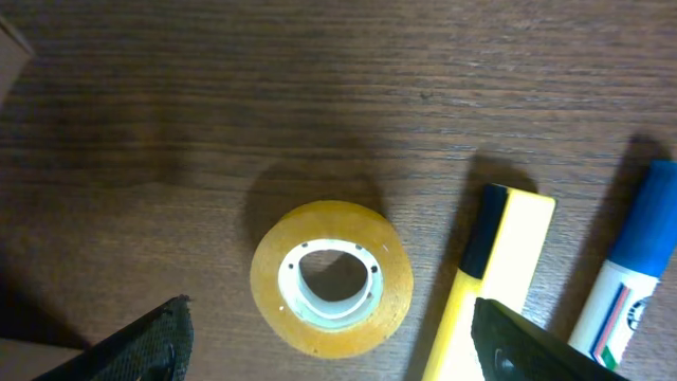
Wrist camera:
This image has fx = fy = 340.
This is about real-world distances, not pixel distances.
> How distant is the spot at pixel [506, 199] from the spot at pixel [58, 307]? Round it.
0.19 metres
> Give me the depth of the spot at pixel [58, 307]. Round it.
0.15 metres
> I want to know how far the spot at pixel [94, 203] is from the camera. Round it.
0.14 metres
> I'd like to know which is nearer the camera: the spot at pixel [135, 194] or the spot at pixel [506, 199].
the spot at pixel [506, 199]
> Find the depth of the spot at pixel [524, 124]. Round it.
0.12 metres
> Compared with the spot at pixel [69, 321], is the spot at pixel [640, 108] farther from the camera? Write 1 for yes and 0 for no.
0
